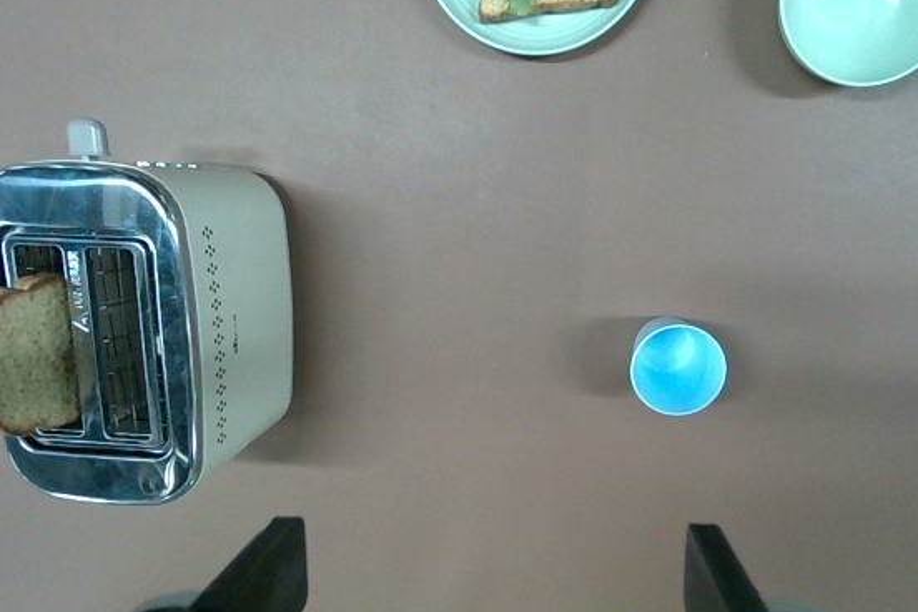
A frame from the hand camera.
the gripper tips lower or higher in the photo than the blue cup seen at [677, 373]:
lower
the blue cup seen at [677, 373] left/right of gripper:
right
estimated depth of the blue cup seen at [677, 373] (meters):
0.584
